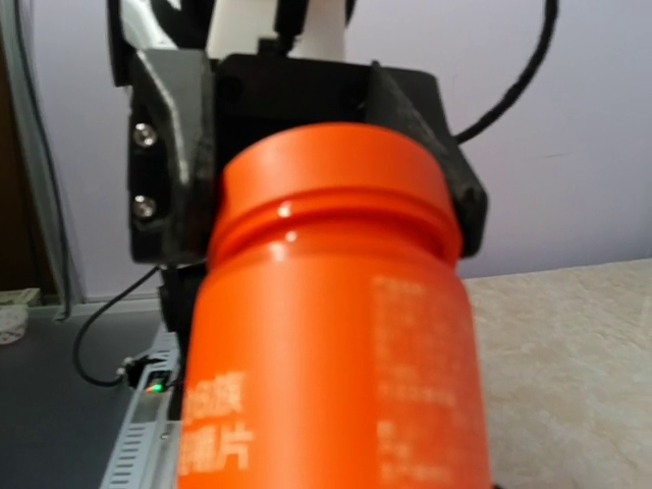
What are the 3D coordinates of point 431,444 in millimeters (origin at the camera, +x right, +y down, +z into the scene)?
(14, 26, 63)

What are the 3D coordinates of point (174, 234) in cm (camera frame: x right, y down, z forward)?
(-2.8, -0.2, 9.9)

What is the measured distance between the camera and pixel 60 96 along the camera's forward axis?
68.3cm

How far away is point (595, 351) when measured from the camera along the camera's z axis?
1.921 ft

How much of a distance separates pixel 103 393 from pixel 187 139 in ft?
1.831

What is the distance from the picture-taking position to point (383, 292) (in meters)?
0.072

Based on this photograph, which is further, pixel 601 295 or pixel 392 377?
pixel 601 295

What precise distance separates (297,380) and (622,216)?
94.2cm

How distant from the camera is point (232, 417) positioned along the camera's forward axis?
6.6cm

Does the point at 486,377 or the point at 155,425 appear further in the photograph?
the point at 486,377

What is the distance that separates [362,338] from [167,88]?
0.275 ft

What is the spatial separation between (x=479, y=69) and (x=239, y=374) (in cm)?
74.6

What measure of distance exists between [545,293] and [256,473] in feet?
2.463

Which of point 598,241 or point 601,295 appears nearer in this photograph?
point 601,295

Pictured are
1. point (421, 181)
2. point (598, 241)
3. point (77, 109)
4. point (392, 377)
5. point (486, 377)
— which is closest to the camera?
point (392, 377)

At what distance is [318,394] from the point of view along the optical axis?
63 millimetres

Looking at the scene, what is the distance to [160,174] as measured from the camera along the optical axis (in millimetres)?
148

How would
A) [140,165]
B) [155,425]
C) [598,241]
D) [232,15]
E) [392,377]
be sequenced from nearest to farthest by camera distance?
[392,377] → [140,165] → [232,15] → [155,425] → [598,241]

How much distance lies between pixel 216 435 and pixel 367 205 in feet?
0.133

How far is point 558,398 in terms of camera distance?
516 millimetres

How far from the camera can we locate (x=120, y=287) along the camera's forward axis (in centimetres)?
81.1

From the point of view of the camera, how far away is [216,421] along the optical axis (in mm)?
68

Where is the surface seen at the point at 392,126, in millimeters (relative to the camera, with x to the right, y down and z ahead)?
(21, -34, 147)
